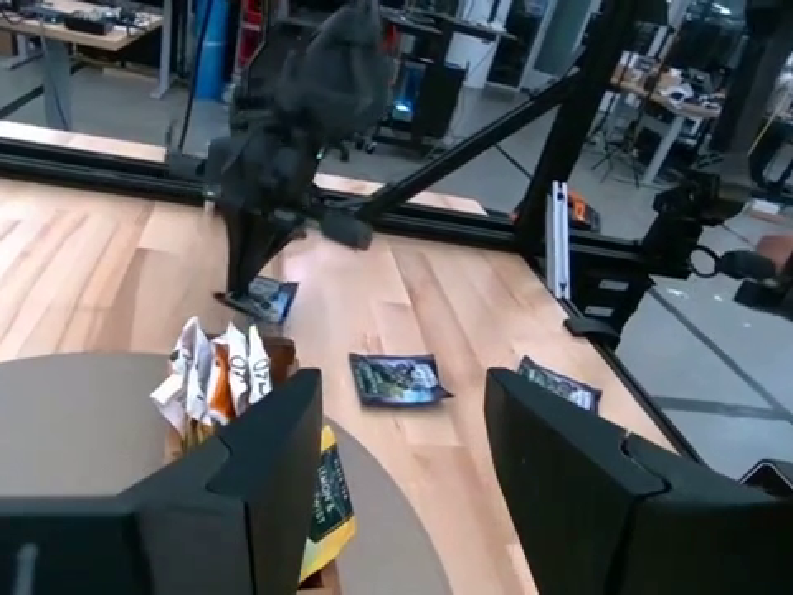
How far is the sachet at (265, 301) laterally from where the fingertips are (mm)? No need to be exact.
Answer: 94 left
Depth to the sachet at (265, 301), please. In mm, please. No need to be exact. Leave out the unit.
Answer: 479
